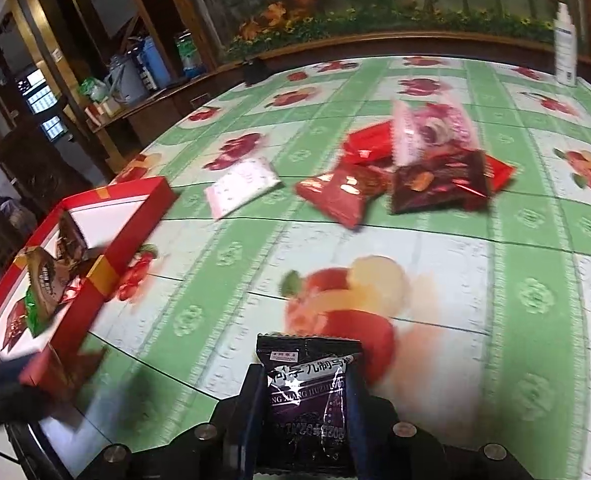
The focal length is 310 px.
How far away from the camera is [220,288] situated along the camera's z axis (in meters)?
0.201

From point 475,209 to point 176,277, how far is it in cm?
22.6

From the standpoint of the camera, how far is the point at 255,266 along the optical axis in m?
0.207

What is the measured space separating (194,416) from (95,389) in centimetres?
9.7

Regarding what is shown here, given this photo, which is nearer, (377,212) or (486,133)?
(377,212)

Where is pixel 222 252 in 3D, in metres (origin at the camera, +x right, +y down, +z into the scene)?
(-0.055, 0.008, 0.229)

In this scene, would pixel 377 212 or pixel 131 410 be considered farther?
pixel 377 212

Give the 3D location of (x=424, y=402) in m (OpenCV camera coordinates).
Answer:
(0.057, 0.070, 0.114)

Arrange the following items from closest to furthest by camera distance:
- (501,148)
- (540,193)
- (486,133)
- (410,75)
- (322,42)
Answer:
(540,193), (501,148), (486,133), (410,75), (322,42)

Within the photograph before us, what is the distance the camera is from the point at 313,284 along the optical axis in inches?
7.15

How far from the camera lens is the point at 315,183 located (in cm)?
21.3

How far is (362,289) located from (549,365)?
0.111 m

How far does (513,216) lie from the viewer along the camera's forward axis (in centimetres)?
17.5

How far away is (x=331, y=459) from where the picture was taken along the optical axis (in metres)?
0.085

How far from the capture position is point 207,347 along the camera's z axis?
6.66 inches

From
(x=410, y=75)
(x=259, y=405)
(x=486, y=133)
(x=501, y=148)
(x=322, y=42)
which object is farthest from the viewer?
(x=322, y=42)

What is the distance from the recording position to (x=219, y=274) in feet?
0.697

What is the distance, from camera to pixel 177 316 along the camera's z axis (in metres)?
0.195

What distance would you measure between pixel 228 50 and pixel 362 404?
169.9 cm

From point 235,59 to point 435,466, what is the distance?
5.553 ft

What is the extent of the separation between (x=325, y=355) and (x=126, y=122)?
219.4 cm

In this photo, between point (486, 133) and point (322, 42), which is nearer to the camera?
point (486, 133)

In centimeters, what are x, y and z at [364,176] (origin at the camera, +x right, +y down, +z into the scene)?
(4.8, -4.5, 21.1)
